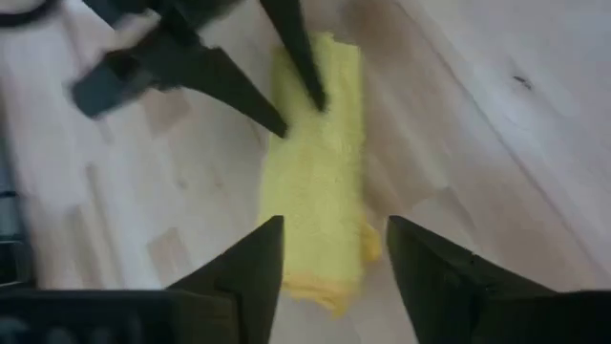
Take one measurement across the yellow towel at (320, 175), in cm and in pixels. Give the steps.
True span ~ 6.2 cm
Endpoints: (262, 181), (362, 171)
Apparent span = sqrt((362 - 262)**2 + (181 - 171)**2) = 100 px
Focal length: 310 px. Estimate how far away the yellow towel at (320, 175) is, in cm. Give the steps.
Distance = focal length * true span / apparent span = 310 * 6.2 / 100 = 19.2 cm
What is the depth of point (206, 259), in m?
0.223
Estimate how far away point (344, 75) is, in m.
0.193
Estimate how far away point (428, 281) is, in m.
0.078
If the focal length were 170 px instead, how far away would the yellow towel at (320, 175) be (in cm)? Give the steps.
Distance = focal length * true span / apparent span = 170 * 6.2 / 100 = 10.5 cm
